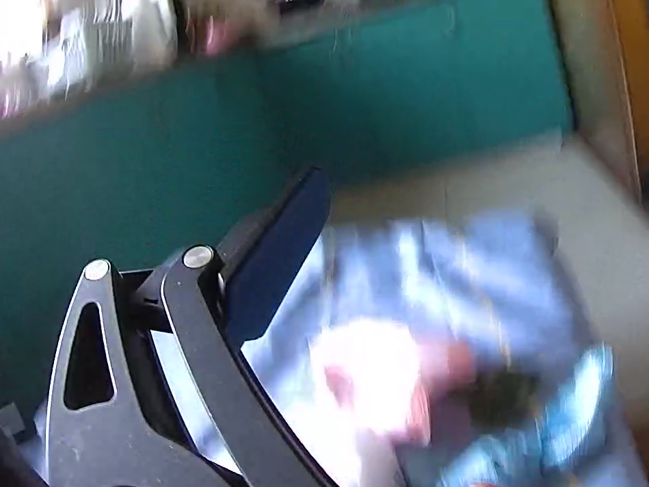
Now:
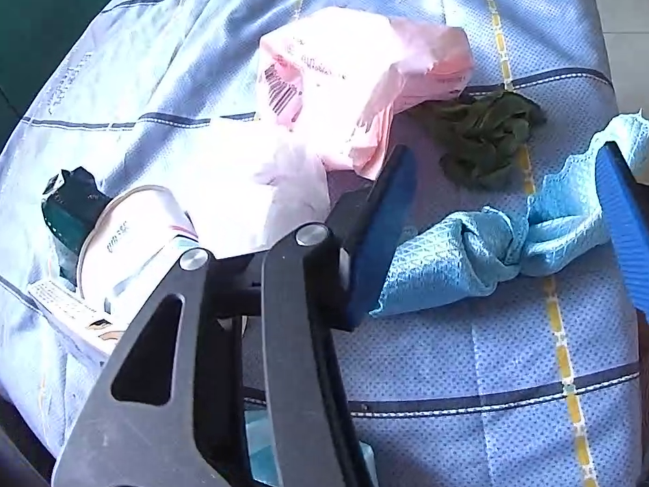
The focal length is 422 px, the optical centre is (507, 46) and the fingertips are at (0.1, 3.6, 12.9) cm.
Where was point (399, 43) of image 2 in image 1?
[422, 355]
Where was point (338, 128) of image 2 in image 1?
[394, 420]
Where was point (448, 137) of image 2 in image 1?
[471, 403]
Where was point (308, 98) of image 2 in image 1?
[360, 393]
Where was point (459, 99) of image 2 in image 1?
[474, 384]
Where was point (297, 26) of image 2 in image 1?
[334, 339]
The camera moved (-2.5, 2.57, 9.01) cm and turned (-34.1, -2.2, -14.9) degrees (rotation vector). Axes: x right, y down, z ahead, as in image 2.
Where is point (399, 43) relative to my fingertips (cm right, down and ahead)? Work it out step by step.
Match in image 1: (422, 355)
Lens distortion: too large to triangulate
Depth by eye ≈ 16.6 cm
Right of the camera = (x − centre x) × depth / focal length = (399 − 507) × 16.6 / 422 = -4.2 cm
Down from the camera = (y − centre y) × depth / focal length = (43 − 46) × 16.6 / 422 = -0.1 cm
From the fingertips = (right, down, depth) − fingertips = (-4.2, -0.1, 16.6) − (0.1, 3.6, 12.9) = (-4.3, -3.7, 3.7) cm
Between the fingers? no
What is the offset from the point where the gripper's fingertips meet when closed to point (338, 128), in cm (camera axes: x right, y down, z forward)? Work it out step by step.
Match in image 1: (394, 420)
Lens distortion: too large to triangulate
Depth by eye ≈ 17.0 cm
Right of the camera ≈ -7.3 cm
Down from the camera ≈ 3.6 cm
From the fingertips = (right, down, depth) − fingertips = (-7.3, 3.6, 17.0) − (0.1, 3.6, 12.9) = (-7.4, 0.0, 4.1) cm
Between the fingers? no
